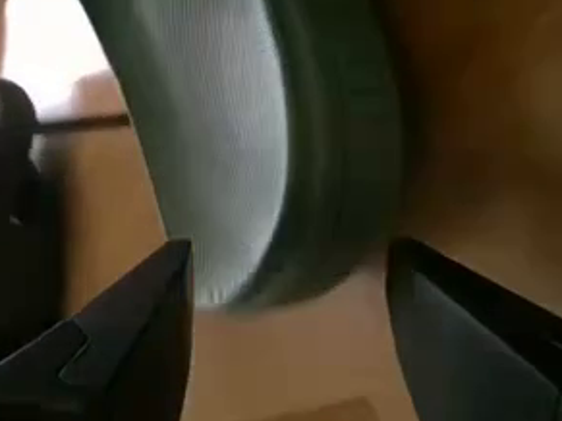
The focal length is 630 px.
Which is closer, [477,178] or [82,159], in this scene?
[477,178]

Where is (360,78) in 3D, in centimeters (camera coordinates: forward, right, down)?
(11.9, 1.5, -2.5)

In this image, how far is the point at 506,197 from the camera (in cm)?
12.0

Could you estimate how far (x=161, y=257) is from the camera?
94mm

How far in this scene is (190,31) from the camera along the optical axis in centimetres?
14.8

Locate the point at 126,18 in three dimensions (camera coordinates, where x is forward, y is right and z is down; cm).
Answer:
(17.3, -4.4, -5.5)

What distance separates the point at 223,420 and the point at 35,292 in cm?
19.3

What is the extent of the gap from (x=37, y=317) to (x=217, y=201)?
0.951 ft

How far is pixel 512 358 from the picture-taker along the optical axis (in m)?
0.07

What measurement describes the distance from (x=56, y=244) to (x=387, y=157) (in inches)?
11.66

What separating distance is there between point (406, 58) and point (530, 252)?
4.6cm

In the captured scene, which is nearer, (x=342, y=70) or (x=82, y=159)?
(x=342, y=70)

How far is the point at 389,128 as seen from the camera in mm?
121

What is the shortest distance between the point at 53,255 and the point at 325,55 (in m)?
0.30

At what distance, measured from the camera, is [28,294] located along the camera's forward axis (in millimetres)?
375

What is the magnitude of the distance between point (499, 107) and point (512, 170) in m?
0.01

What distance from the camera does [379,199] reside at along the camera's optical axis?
124 mm

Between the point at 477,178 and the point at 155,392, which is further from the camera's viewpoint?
the point at 477,178

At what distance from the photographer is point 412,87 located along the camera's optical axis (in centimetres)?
13.3

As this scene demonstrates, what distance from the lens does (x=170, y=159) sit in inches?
6.57

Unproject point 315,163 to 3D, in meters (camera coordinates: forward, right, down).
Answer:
(0.116, 0.006, -0.009)

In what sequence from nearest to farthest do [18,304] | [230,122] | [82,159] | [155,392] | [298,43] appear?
[155,392] → [298,43] → [230,122] → [82,159] → [18,304]

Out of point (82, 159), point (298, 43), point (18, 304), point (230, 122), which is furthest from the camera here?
point (18, 304)
